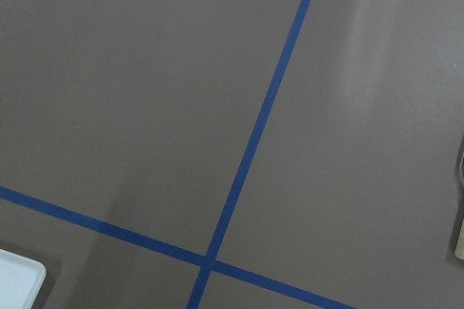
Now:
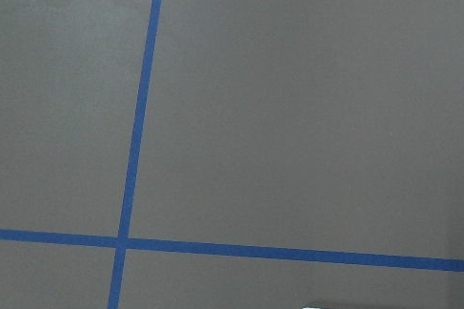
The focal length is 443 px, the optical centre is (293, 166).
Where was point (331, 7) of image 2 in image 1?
out of view
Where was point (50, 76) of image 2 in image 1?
out of view
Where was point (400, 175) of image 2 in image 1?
[92, 134]
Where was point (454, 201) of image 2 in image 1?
[132, 173]
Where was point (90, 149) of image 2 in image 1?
out of view
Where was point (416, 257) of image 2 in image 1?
[75, 212]
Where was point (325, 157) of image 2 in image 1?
[26, 95]
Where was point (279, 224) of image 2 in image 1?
out of view
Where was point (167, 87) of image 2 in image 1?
out of view
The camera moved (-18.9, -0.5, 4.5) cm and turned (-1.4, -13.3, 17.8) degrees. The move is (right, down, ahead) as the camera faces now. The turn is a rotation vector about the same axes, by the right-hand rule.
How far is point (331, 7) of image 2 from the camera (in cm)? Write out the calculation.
Match in image 1: out of view, so can't triangulate
Depth: about 44.4 cm
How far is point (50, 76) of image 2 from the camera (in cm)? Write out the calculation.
Match in image 1: out of view, so can't triangulate
Depth: about 45.6 cm
